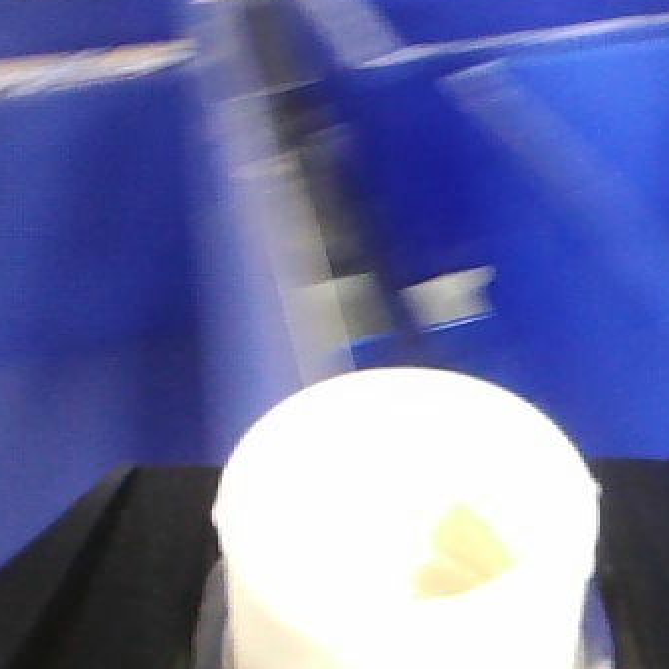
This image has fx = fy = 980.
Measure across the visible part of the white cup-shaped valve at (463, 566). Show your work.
Physical span ≈ 3.3 cm
Edges: (227, 566), (592, 566)
Apparent span = 592 - 227 = 365 px
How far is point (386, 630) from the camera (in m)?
0.082
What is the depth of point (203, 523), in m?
0.103
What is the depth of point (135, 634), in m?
0.086
